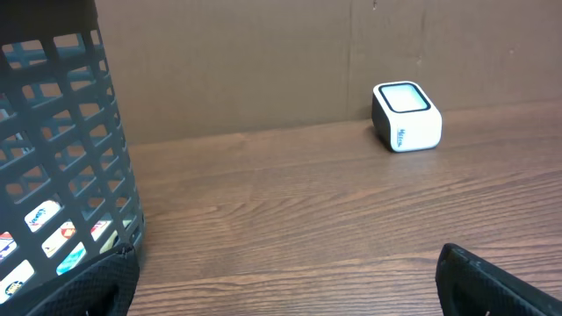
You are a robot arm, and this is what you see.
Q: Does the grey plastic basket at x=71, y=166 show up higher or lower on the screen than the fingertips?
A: In the image, the grey plastic basket at x=71, y=166 appears higher than the fingertips.
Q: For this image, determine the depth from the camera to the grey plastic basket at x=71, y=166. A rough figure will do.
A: Looks like 21 cm.
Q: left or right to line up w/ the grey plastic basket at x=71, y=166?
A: Left, no doubt.
